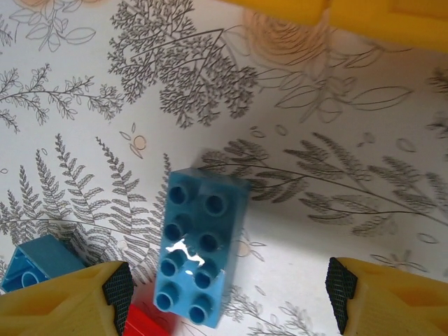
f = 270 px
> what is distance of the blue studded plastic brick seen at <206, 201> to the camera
About 10.8 cm.
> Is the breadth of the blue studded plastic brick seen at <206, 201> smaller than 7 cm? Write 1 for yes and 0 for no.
1
